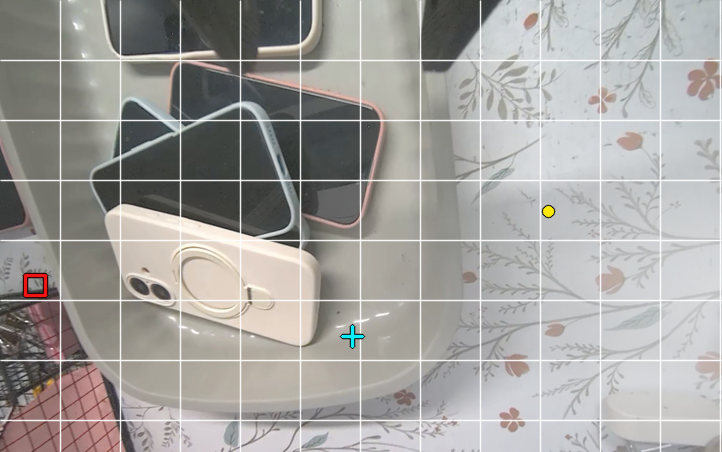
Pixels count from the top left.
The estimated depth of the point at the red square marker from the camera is 12.1 inches.
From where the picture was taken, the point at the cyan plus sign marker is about 9.6 inches away.
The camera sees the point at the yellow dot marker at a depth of 8.5 inches.
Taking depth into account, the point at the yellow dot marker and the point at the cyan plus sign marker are 5.7 inches apart.
